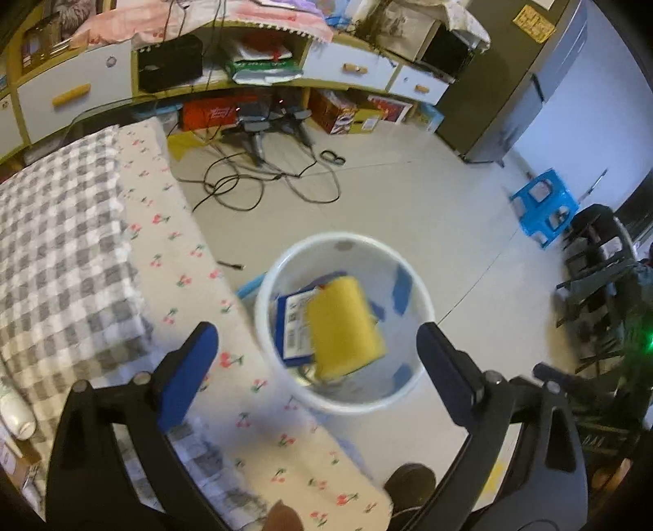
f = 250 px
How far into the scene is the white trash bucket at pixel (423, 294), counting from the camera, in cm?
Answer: About 25.8 centimetres.
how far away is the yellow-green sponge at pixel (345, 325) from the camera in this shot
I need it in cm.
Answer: Looks like 21.6 centimetres.
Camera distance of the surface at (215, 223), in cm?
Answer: It's roughly 58.1 centimetres from the lens.
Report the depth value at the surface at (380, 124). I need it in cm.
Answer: That's 115.7 centimetres.
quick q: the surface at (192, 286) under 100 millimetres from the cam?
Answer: No
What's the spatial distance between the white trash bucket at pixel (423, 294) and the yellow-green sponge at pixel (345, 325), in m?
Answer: Straight line: 0.103 metres.
